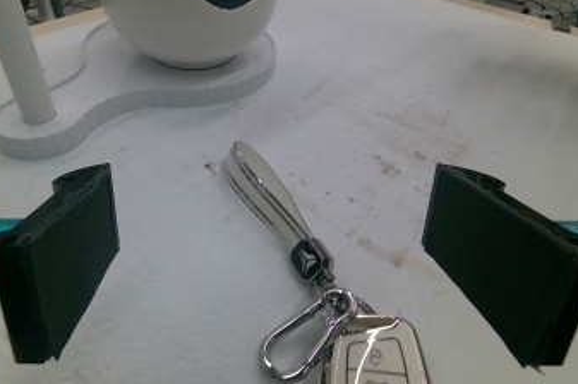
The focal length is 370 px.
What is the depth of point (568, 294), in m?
0.063
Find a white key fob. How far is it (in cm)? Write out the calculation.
Pixel: (376, 357)
Edges: (333, 349), (421, 349)
Size in the image = 421 - 333 = 88 px
Physical size ≈ 3.4 cm
Depth = focal length × physical size / size in the image = 370 × 3.4 / 88 = 14.3 cm
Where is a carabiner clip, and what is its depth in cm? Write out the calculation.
Pixel: (338, 299)
Edges: (295, 317), (326, 348)
Size in the image = √((326 - 295)² + (348 - 317)²) = 44 px
Physical size ≈ 1.8 cm
Depth = focal length × physical size / size in the image = 370 × 1.8 / 44 = 15.1 cm
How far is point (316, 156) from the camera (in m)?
0.250
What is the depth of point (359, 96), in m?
0.313
